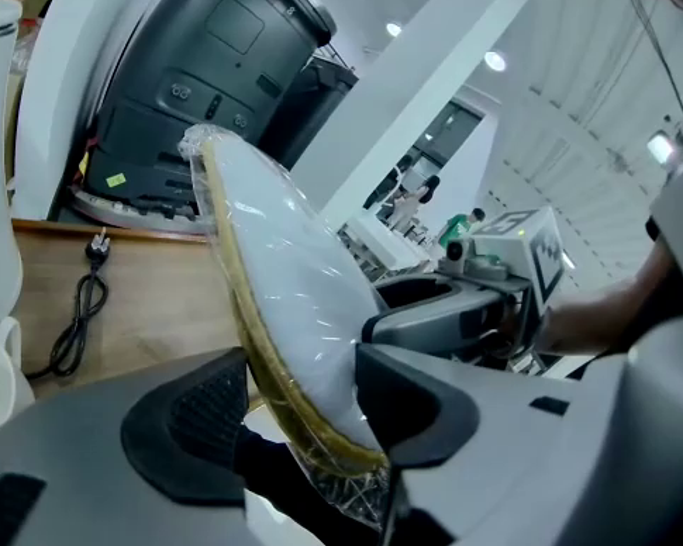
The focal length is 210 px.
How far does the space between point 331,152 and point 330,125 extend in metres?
0.117

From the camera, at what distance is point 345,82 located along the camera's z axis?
787 mm

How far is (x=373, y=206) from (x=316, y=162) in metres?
0.625

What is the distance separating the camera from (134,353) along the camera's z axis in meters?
0.164

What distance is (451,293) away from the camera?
150 millimetres

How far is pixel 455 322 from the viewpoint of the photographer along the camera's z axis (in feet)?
0.412

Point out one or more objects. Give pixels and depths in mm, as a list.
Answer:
- wrapped slippers (276, 294): 100 mm

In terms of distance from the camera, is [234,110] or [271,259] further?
[234,110]

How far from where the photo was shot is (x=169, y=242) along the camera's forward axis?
27.6 centimetres

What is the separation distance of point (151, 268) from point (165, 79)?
1.830 feet

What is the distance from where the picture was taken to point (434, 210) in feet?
16.349

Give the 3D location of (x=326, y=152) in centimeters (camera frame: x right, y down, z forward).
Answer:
(-4.5, -43.3, 69.2)

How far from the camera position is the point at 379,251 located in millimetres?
857

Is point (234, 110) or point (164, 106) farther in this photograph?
point (234, 110)

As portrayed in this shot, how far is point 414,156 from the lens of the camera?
5.530 metres

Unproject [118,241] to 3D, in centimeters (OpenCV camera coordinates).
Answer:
(-31.9, -3.8, 20.4)

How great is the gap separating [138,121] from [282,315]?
2.400 ft

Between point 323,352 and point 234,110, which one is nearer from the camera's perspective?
point 323,352
